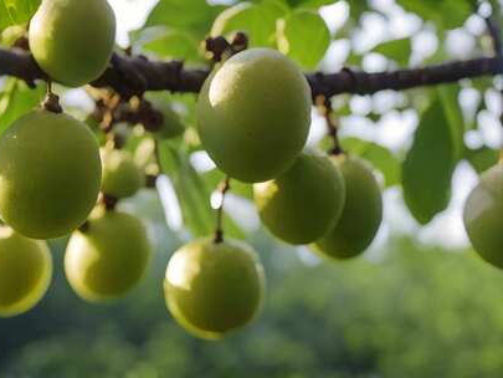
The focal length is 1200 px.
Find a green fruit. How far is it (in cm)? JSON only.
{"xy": [255, 115], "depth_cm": 33.4}
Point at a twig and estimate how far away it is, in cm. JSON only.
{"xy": [220, 210], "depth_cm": 42.0}
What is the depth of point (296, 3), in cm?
41.6
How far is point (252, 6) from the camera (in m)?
0.432
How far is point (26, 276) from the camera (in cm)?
42.3
